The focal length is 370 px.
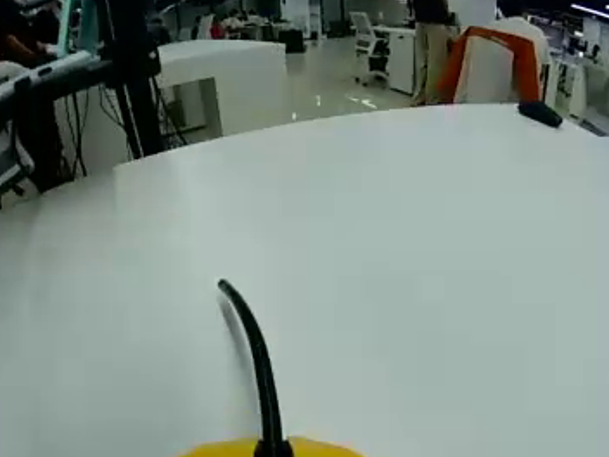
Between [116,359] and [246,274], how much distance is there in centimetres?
9.3

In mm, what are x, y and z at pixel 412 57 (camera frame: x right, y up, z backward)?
(1094, 1736, -3283)

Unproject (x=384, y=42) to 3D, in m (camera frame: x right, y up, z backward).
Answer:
(0.931, 2.140, -3.714)

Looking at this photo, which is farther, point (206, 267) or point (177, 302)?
point (206, 267)

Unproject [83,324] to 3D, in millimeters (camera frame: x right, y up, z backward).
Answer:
(-133, -55, -185)

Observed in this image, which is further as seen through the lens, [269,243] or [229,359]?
[269,243]

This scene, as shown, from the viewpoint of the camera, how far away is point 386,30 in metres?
3.514

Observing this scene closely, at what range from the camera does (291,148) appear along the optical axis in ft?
1.295

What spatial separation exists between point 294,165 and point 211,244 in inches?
5.50

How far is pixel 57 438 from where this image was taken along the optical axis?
122 mm

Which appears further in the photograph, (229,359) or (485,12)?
(485,12)

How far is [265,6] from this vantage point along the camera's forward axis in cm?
516.1

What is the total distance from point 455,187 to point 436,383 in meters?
0.210

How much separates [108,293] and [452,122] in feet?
1.604

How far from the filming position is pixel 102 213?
297 mm

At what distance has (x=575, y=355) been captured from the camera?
155mm

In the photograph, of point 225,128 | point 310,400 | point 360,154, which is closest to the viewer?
point 310,400

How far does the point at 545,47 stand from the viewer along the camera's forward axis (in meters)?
1.795

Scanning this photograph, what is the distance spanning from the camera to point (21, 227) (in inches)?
11.49

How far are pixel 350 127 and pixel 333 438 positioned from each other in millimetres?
390

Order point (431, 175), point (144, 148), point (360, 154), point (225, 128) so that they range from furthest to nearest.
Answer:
point (225, 128) > point (144, 148) > point (360, 154) > point (431, 175)

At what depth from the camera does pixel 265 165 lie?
14.02 inches

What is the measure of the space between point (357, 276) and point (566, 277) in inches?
6.12
